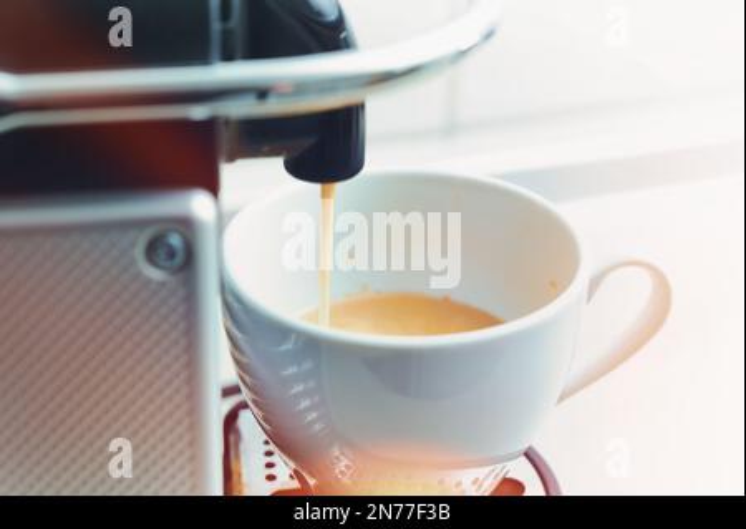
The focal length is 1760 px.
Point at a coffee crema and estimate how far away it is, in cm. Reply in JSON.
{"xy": [403, 315], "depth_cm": 44.9}
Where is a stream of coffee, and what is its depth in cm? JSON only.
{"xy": [327, 254], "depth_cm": 41.4}
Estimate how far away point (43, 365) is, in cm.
35.4
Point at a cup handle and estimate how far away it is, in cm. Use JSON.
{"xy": [632, 332], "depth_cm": 44.4}
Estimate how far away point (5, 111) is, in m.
0.326
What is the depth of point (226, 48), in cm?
35.2
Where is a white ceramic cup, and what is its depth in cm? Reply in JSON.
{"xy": [420, 377], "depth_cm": 38.3}
